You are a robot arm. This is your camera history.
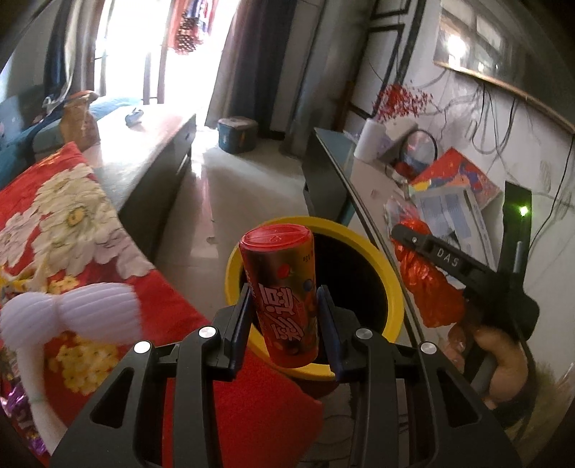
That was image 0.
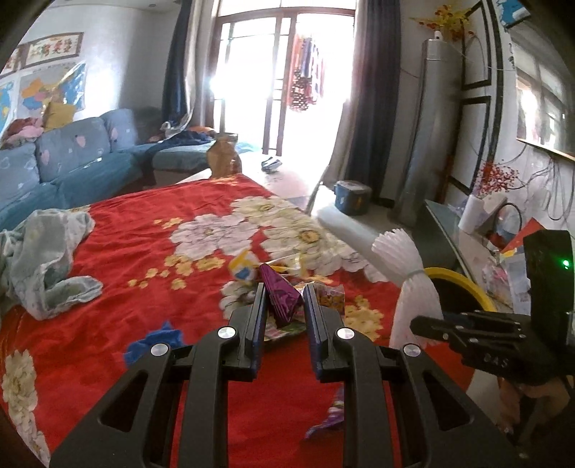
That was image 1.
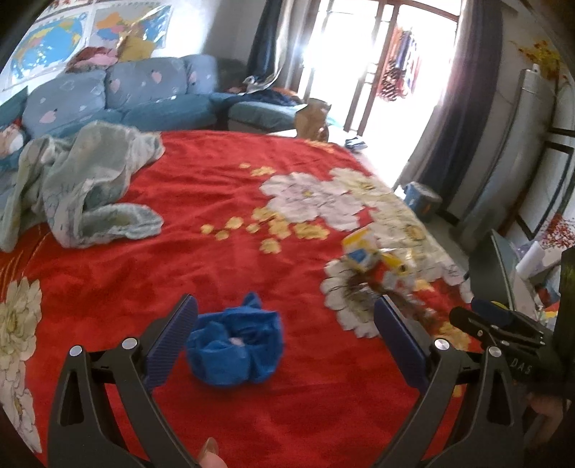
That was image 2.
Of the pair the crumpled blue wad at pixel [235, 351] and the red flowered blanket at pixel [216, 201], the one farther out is the red flowered blanket.
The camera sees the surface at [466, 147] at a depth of 133.3 cm.
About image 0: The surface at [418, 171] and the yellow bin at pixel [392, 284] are 73.9 cm apart.
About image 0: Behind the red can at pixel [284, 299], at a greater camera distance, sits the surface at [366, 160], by 83.2 cm.
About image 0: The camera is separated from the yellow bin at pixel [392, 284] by 32.8 cm.
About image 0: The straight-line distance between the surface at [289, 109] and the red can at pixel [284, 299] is 208.2 cm.
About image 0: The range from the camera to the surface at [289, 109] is 179.9 cm.
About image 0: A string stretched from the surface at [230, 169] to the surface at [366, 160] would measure 96.0 cm.
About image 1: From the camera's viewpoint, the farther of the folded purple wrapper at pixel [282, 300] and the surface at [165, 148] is the surface at [165, 148].
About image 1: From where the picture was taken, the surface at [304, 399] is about 16.8 cm away.
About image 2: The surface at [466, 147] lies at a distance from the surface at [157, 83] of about 307.2 cm.
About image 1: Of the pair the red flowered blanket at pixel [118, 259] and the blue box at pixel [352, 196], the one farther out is the blue box.
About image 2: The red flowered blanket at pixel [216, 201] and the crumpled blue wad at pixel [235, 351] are 20.7 cm apart.
